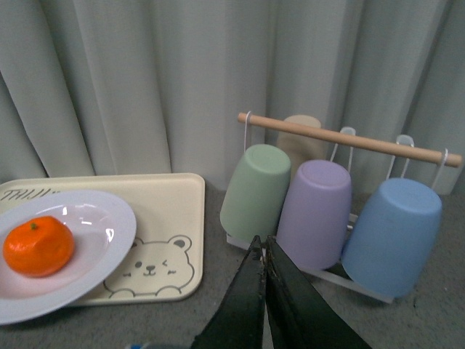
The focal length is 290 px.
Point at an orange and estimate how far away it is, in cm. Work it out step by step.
Position in the image: (39, 246)
Endpoints: (26, 222), (51, 272)
Apparent size = √((51 - 26)² + (272 - 222)²) = 56 px
Real size ≈ 7.2 cm
Distance from the camera = focal length · real size / apparent size = 290 · 7.2 / 56 = 37.3 cm
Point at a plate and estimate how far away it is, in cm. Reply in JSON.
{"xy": [100, 219], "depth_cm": 45.3}
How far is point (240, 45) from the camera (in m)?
0.405
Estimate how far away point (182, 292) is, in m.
0.354
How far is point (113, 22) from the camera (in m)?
0.386
